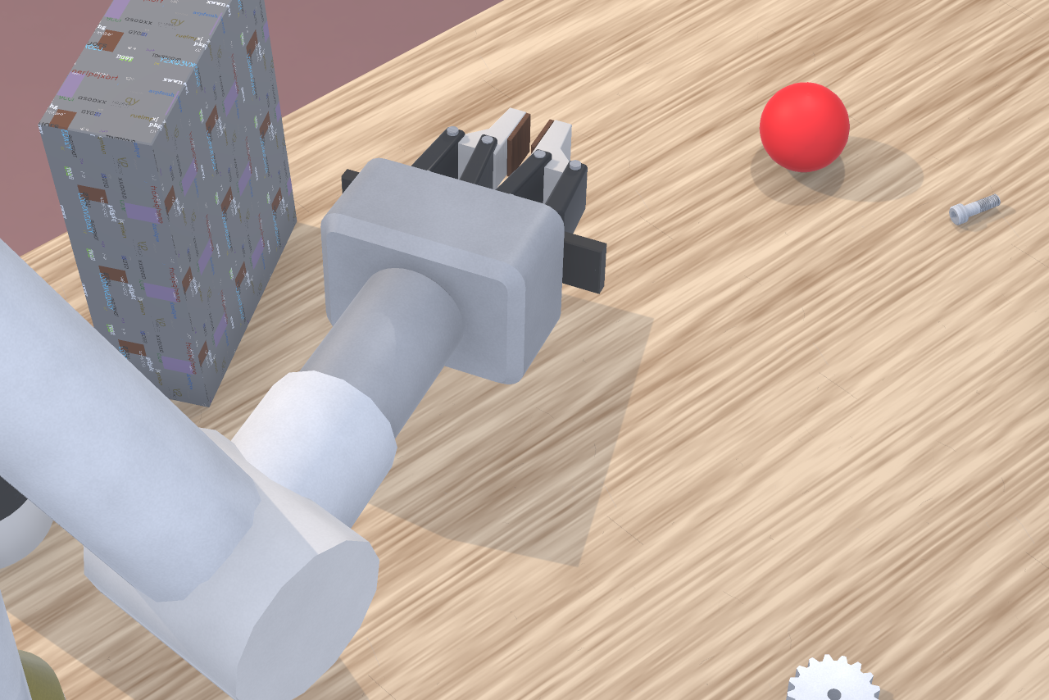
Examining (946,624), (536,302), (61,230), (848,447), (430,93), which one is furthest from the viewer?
(61,230)

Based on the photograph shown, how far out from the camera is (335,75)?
8.422 feet

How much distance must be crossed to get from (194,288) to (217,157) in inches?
2.87

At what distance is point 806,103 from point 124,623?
1.709ft

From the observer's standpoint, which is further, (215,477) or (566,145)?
(566,145)

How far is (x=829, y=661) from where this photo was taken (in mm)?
1056

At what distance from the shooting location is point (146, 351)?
3.816ft

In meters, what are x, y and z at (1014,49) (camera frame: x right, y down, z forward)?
(0.331, -0.203, 1.376)

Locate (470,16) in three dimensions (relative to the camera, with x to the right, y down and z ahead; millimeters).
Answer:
(-71, -431, 2634)

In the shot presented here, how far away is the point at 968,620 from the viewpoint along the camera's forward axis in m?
1.09

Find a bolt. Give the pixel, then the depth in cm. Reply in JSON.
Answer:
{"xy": [972, 209], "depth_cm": 126.9}

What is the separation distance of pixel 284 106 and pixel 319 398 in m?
1.90

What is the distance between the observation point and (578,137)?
1329mm

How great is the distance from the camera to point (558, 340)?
1.22 metres

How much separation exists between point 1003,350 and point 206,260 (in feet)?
1.54

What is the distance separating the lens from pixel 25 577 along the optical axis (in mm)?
1116

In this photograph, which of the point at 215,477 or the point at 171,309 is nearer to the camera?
the point at 215,477

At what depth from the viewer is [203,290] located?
114.1cm
